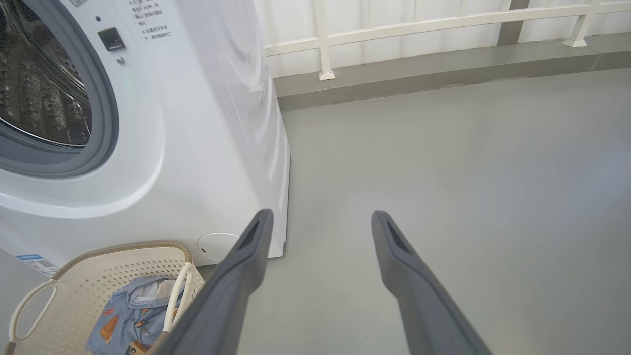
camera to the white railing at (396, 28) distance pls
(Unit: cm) about 95.5 centimetres
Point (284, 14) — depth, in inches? about 35.9 inches
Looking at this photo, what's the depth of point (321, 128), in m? about 0.909 metres
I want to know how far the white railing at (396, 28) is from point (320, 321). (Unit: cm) about 102.4 centimetres
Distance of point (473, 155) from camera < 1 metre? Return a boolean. true
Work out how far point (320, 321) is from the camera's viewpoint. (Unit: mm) about 438 millimetres
